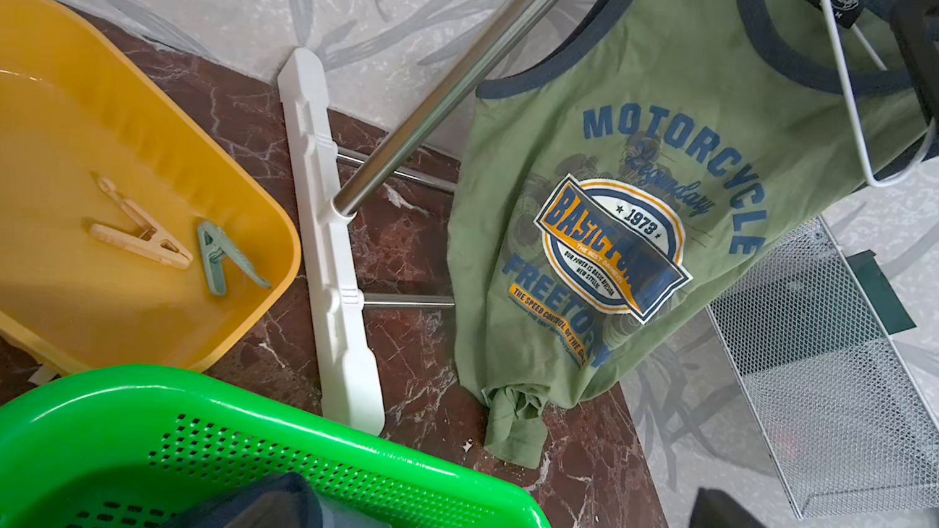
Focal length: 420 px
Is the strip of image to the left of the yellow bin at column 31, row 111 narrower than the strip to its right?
yes
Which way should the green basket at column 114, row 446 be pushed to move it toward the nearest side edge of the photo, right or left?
left
